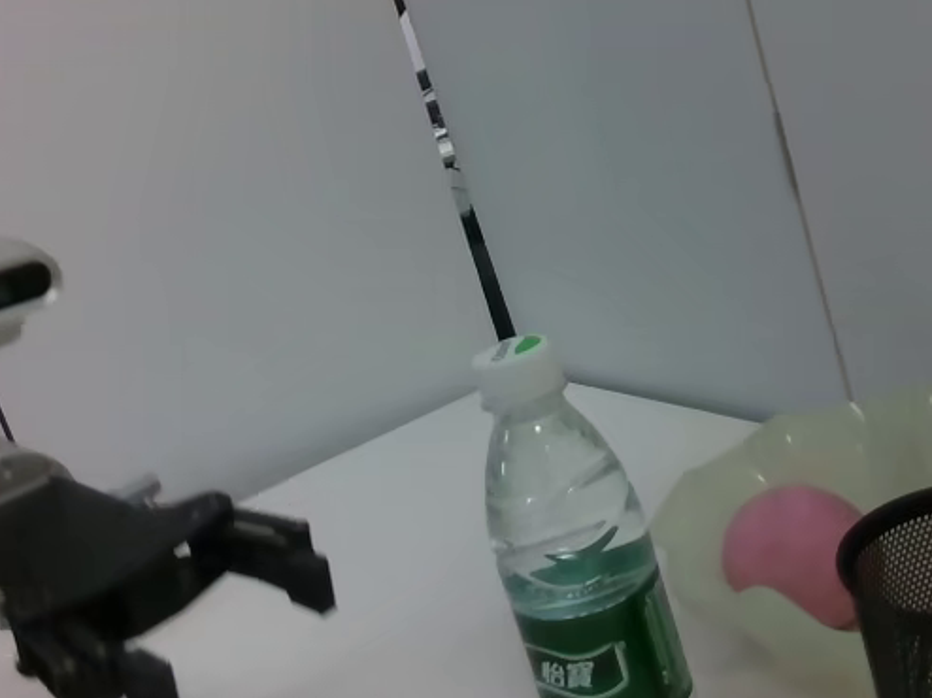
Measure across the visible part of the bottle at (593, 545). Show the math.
Actual span ≈ 5.8 cm
Endpoints: (498, 573), (648, 530)
Span in pixels = √((648 - 498)² + (573 - 530)²) = 156 px
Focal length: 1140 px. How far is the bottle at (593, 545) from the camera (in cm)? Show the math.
Distance = focal length · actual span / span in pixels = 1140 · 5.8 / 156 = 42.4 cm
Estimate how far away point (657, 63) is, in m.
0.713
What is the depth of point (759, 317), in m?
0.721
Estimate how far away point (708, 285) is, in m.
0.755
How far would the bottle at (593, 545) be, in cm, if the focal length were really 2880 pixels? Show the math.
Distance = focal length · actual span / span in pixels = 2880 · 5.8 / 156 = 107.1 cm
